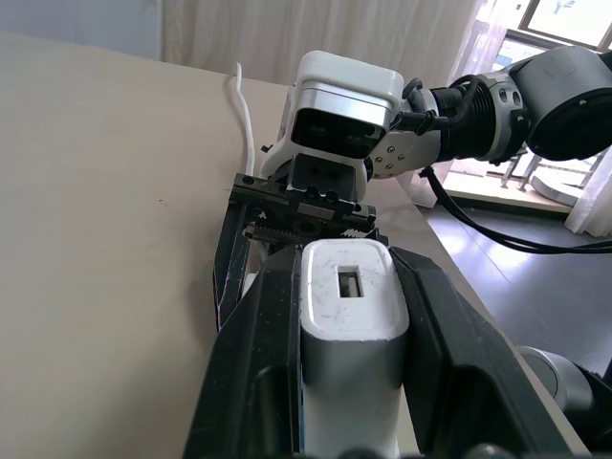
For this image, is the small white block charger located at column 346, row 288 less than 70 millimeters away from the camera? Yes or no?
No.

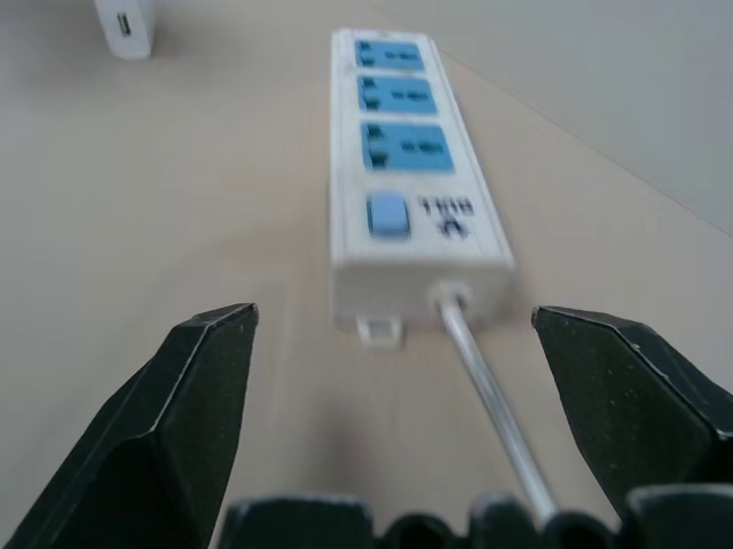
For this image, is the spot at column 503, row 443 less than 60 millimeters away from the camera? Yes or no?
No.

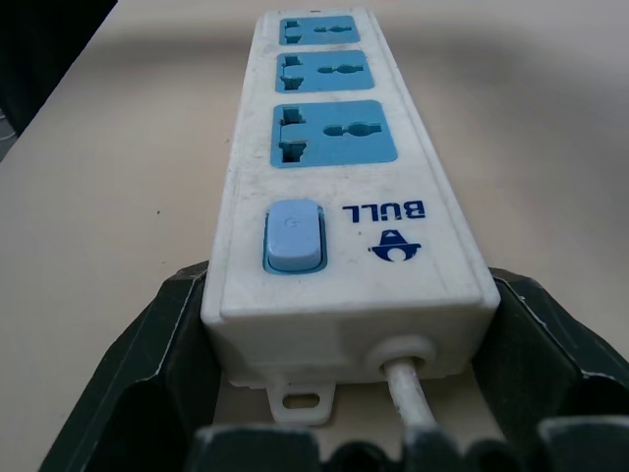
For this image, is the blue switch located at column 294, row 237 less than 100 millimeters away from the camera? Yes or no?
Yes.

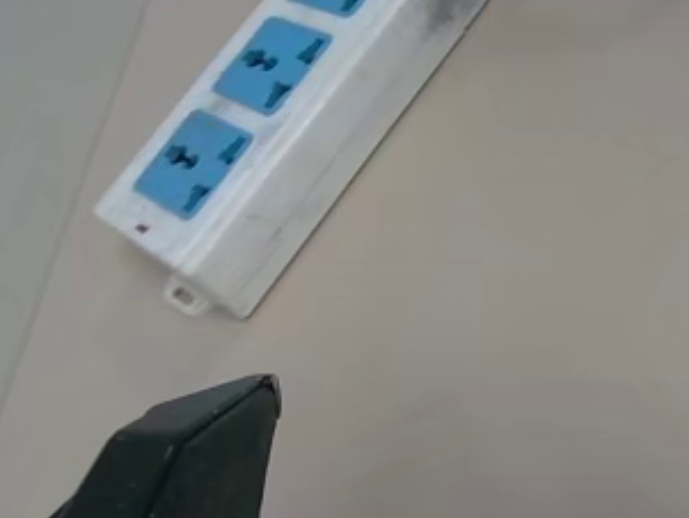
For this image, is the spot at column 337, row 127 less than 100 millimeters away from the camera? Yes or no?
No.

